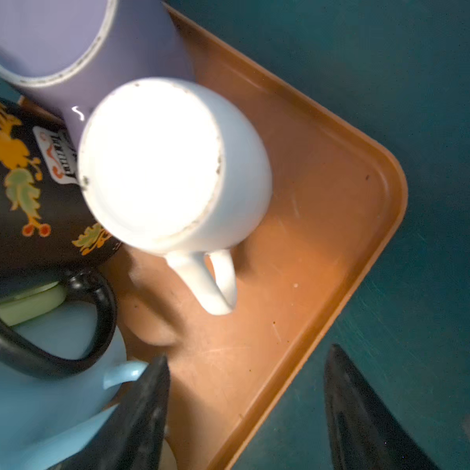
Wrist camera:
**Question:** From which side of the photo should a sideways-moving cover start so that the purple mug at pixel (67, 51) stays visible longer than the handle at pixel (213, 291), left or right?
**Answer:** right

**Question:** If they were exactly equal in size, which would fill less of the frame: the white mug at pixel (176, 173) or the handle at pixel (213, 291)?
**Answer:** the handle

**Question:** If the arm swaps the places of the white mug at pixel (176, 173) and the purple mug at pixel (67, 51), which way does the white mug at pixel (176, 173) travel in the image, right or left?
**Answer:** left

**Question:** In the OpenGL convention, where the camera looks down the negative z axis, which object has the more negative z value, the handle at pixel (213, 291) or the white mug at pixel (176, 173)?
**Answer:** the handle

